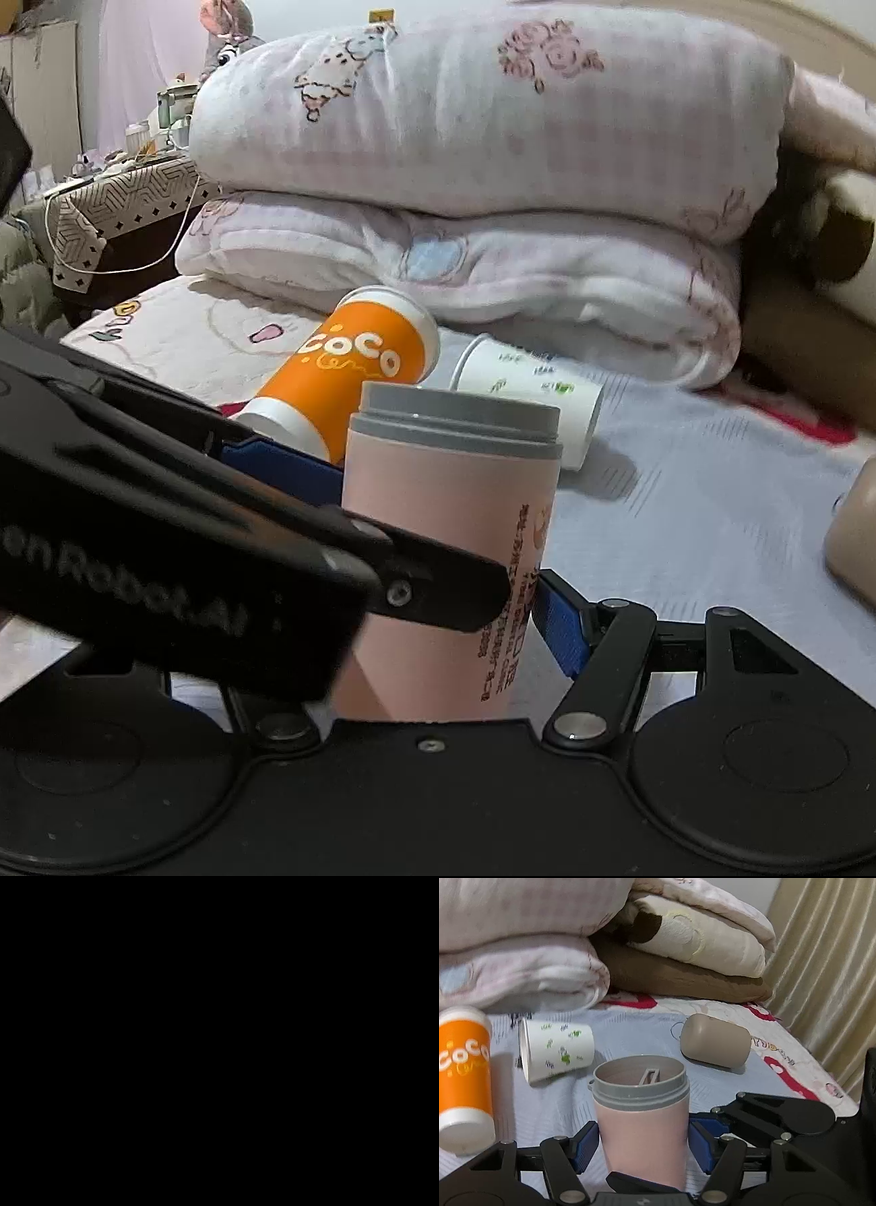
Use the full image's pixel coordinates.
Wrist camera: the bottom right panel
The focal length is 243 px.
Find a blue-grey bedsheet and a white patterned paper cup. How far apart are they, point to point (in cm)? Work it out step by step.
Blue-grey bedsheet: at (547, 1110), depth: about 24.1 cm
White patterned paper cup: at (556, 1053), depth: about 25.1 cm
Gap across the image: about 6.1 cm
Depth gap = 25.1 - 24.1 = 1.0 cm
Total distance = sqrt(gap across the image^2 + depth gap^2) = sqrt(6.1^2 + 1.0^2) = 6.2 cm
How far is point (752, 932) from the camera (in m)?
0.63
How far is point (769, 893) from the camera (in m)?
0.98
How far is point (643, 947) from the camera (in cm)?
51.9
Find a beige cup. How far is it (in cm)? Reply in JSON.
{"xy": [714, 1045], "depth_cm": 37.0}
